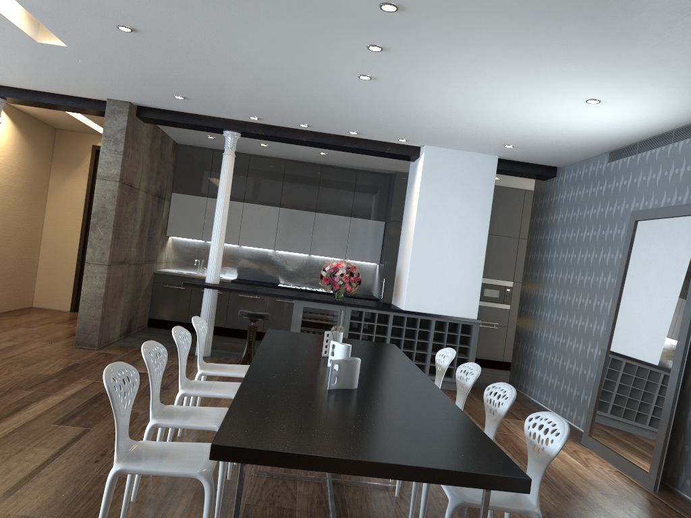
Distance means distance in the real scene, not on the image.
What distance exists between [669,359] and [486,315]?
197 inches

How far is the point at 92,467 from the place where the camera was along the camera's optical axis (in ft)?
11.9

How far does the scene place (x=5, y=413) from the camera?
4.44 metres

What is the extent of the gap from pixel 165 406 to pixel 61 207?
24.7ft

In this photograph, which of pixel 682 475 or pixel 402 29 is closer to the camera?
pixel 402 29

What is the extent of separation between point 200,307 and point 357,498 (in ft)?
20.6

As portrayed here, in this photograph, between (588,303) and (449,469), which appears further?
(588,303)

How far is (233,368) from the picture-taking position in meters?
4.96

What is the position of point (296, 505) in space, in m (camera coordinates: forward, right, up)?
(3.48, -0.28, -1.44)

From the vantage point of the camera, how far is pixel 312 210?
999 centimetres

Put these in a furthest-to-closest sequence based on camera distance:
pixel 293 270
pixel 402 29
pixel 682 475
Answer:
1. pixel 293 270
2. pixel 682 475
3. pixel 402 29

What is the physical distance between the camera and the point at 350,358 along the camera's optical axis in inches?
138

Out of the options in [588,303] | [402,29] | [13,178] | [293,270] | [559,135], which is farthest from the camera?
[293,270]

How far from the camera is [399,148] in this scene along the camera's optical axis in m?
7.67

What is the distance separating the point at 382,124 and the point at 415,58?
7.24 feet

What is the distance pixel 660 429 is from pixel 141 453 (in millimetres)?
3916

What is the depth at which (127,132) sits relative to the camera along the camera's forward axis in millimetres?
7216

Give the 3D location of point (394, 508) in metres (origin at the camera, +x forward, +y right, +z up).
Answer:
(3.62, 0.30, -1.51)

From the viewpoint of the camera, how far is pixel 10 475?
11.1 ft

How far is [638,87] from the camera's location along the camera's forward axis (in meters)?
4.40

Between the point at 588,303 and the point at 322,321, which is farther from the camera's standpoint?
the point at 322,321

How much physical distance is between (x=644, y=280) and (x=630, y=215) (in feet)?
2.49

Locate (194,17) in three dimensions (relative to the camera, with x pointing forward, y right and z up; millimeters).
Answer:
(4184, -1055, 1687)
